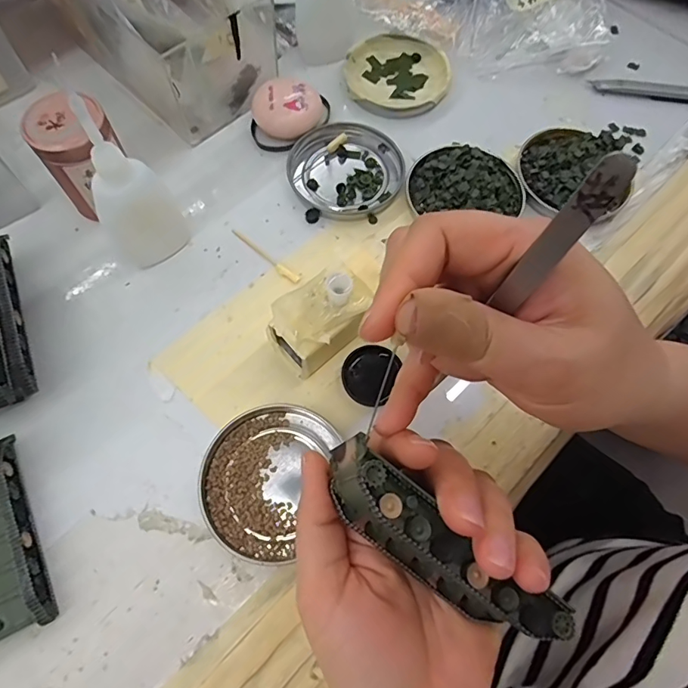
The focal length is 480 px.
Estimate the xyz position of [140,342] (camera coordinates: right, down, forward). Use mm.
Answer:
(-123, -1, 289)

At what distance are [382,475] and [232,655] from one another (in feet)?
0.441

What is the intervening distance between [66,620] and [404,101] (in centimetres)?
39.3

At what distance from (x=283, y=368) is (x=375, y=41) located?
283 millimetres

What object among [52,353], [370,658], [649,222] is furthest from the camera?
[649,222]

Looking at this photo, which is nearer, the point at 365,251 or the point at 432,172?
the point at 365,251

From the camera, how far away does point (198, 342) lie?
11.40 inches

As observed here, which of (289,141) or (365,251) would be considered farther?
(289,141)

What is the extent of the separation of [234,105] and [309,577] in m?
0.318

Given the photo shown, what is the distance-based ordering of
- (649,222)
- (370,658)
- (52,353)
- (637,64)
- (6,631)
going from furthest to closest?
1. (637,64)
2. (649,222)
3. (52,353)
4. (6,631)
5. (370,658)

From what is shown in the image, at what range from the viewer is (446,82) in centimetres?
36.4

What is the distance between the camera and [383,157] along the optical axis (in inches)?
13.70

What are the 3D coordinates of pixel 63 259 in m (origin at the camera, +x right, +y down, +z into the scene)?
(-0.180, -0.054, 0.308)

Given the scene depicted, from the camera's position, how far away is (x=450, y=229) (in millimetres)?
157

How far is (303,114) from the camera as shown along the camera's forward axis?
33.5 centimetres

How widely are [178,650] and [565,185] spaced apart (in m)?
0.358

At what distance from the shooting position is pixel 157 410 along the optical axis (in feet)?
0.894

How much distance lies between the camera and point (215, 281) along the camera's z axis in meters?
0.305

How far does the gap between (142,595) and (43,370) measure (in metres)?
0.140

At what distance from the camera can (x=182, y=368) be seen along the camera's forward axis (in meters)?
0.283

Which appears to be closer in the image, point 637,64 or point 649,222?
point 649,222

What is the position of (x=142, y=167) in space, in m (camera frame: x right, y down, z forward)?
(-0.109, -0.096, 0.261)

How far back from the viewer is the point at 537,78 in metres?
0.371
